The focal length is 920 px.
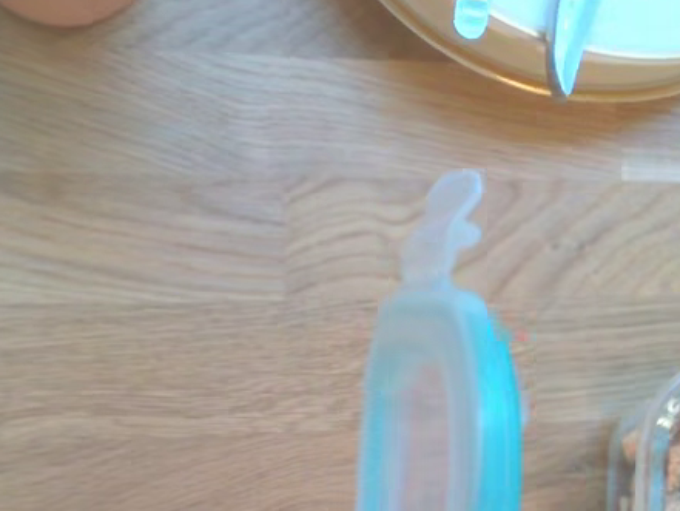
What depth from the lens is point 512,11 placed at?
1.172 ft

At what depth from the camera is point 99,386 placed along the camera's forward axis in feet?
1.107

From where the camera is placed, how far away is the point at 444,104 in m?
0.395

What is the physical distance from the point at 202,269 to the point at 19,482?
0.333 feet

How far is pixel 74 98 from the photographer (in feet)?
1.170

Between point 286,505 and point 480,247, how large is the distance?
0.131 metres

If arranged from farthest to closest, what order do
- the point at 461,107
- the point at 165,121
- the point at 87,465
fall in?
1. the point at 461,107
2. the point at 165,121
3. the point at 87,465

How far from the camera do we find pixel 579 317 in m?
0.390

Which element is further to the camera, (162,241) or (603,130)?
(603,130)

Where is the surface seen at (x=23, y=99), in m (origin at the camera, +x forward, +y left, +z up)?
(0.351, 0.121, 0.060)

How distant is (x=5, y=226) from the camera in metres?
0.341

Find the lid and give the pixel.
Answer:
(437, 470)

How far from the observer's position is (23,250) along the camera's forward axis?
340 millimetres

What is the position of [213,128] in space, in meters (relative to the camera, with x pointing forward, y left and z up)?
(0.368, 0.050, 0.051)

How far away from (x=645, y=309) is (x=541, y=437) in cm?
7.3

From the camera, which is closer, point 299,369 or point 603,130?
point 299,369

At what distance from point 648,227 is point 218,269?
0.188 m

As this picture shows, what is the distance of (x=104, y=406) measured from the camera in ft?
1.104
